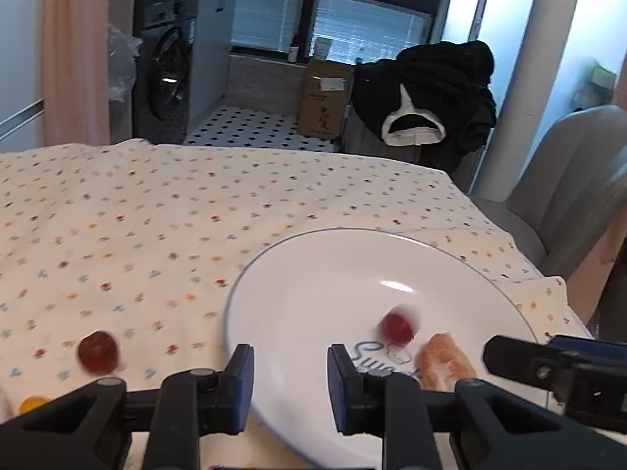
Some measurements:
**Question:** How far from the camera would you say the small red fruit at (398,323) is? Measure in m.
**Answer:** 0.275 meters from the camera.

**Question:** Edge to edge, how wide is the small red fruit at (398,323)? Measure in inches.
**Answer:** Close to 1.0 inches.

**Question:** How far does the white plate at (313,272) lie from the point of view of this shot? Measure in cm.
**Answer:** 29.8 centimeters or so.

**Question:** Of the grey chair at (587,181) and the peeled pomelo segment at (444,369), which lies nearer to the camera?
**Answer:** The peeled pomelo segment, by the look of it.

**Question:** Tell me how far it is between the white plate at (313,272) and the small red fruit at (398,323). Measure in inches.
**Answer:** Roughly 2.7 inches in a straight line.

